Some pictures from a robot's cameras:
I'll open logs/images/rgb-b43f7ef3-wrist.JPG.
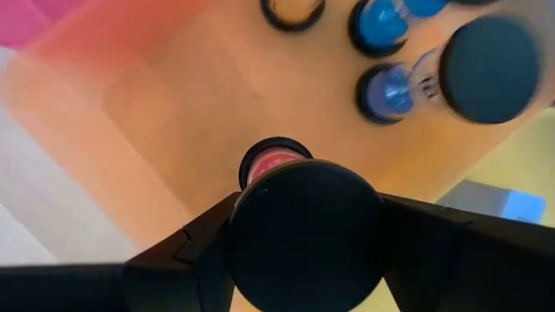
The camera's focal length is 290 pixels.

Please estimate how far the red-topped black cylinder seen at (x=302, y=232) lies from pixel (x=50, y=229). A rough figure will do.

approximately 22 cm

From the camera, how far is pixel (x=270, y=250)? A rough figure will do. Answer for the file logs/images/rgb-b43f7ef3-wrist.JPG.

approximately 8 cm

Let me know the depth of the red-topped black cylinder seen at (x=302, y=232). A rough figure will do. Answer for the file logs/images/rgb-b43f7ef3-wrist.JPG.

approximately 8 cm

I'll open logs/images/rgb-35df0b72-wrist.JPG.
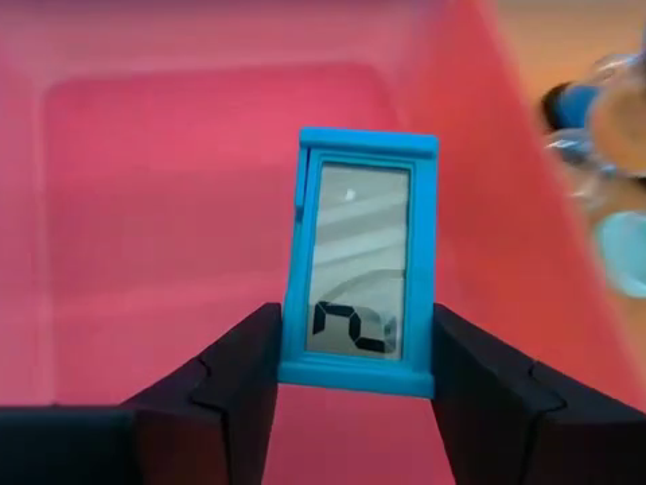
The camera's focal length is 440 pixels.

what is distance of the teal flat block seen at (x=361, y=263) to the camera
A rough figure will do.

approximately 10 cm

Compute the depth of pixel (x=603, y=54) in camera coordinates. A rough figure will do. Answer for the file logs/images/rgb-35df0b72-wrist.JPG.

approximately 27 cm

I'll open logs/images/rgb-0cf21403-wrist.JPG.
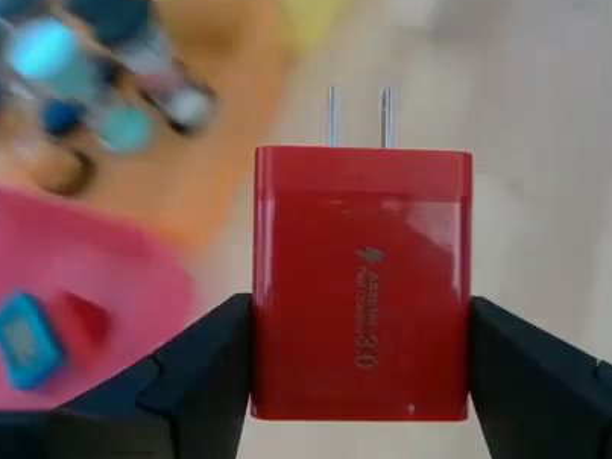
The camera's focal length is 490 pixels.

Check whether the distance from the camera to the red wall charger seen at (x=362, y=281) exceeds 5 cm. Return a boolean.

true

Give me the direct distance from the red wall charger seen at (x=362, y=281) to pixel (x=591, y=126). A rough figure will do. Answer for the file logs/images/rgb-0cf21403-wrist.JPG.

approximately 27 cm

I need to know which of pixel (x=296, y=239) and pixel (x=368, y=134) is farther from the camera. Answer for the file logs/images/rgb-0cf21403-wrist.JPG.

pixel (x=368, y=134)

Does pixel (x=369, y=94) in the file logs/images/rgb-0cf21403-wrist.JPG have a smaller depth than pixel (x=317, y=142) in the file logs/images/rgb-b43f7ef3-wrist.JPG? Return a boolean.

false

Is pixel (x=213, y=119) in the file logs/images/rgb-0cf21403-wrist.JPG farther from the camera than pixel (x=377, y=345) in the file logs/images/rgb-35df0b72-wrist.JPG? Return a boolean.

true

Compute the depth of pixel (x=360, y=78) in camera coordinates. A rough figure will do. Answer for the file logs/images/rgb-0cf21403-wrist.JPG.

approximately 37 cm

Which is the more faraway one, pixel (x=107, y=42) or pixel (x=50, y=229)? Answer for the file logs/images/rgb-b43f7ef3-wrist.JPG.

pixel (x=50, y=229)

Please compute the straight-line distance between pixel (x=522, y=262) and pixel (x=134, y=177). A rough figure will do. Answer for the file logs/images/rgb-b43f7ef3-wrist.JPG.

approximately 22 cm

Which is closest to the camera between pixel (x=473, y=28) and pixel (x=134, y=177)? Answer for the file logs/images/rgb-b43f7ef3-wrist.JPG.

pixel (x=473, y=28)

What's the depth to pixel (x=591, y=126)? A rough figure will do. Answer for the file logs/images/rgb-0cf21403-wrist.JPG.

approximately 30 cm

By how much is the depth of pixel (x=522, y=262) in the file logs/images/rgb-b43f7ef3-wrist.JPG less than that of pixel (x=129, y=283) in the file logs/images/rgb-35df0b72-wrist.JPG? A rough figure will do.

13 cm

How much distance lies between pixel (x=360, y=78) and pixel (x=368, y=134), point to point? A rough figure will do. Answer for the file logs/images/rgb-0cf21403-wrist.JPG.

approximately 5 cm

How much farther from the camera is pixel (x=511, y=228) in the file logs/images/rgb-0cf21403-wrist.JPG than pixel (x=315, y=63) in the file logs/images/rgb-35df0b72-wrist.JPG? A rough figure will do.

7 cm

